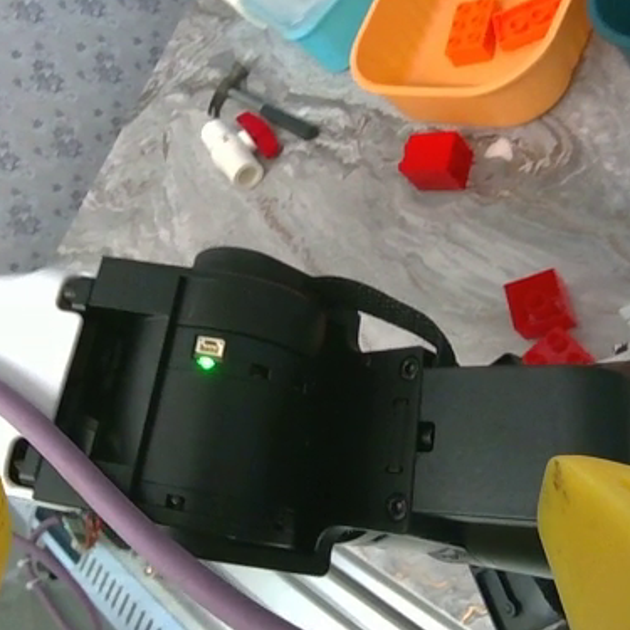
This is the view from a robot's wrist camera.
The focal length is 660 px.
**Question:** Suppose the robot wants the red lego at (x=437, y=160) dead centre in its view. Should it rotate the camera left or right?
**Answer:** Right.

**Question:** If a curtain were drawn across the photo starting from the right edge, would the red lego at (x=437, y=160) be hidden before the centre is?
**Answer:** Yes.

